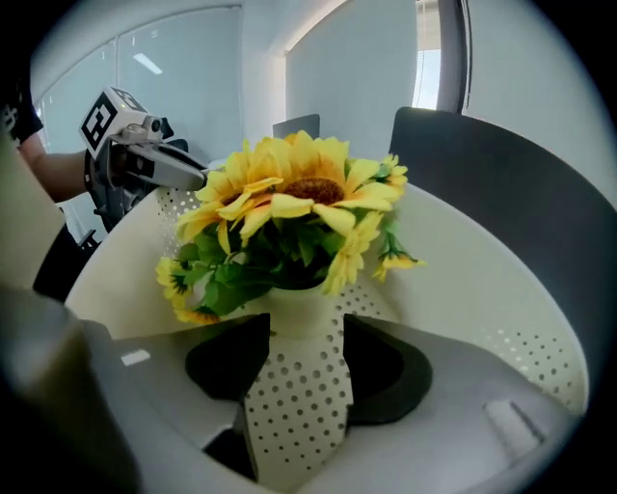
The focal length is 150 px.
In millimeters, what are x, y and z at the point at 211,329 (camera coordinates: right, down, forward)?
(-46, 41, 57)

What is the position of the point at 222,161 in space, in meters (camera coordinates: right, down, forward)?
(-0.701, -0.685, 1.018)

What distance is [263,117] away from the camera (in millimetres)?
1053

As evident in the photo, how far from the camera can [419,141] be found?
181mm

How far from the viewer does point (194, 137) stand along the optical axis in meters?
0.956

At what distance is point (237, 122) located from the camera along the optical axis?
39.90 inches

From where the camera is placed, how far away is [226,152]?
3.792 feet

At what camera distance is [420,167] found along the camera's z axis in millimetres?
198

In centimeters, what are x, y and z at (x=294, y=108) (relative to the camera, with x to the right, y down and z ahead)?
(-9.5, -105.8, 89.2)

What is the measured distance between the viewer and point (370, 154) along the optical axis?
0.493 meters

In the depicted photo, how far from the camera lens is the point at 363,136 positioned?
485 millimetres

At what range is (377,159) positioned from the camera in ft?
1.552
